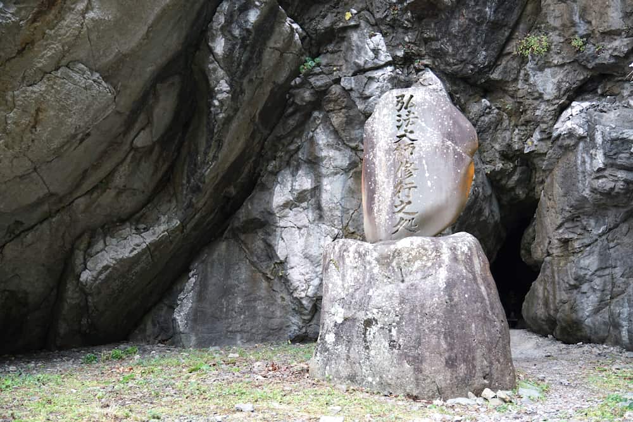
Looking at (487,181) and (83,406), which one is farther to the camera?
(487,181)

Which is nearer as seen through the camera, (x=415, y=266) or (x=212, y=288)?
(x=415, y=266)

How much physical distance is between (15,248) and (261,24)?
4.03 meters

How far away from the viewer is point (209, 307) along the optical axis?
8.41m

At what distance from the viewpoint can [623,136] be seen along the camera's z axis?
7559mm

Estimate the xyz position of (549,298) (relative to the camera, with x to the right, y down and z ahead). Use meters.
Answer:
(3.34, 1.26, 8.43)

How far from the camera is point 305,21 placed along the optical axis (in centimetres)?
863

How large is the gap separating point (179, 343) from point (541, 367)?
15.6 feet

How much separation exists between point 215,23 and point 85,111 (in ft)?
6.28

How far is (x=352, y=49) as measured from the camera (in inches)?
333

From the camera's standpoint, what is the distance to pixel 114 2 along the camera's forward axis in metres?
6.02

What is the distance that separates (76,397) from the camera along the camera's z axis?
15.1ft

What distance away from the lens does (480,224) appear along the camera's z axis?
921 cm

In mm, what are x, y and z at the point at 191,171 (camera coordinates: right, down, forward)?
(-1673, -534, 7863)

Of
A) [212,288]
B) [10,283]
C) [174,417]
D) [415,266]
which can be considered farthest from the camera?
[212,288]

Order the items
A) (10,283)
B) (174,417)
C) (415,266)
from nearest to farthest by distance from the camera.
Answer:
(174,417) → (415,266) → (10,283)

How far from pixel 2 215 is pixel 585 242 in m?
7.34

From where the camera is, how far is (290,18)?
27.9 feet

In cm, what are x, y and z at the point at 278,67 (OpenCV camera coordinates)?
(-52, -194, 794)

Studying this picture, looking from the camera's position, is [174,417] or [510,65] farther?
[510,65]

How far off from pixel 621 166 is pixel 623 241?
3.35ft

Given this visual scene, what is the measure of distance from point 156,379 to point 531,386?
10.7ft

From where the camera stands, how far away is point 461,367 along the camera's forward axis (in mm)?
4621
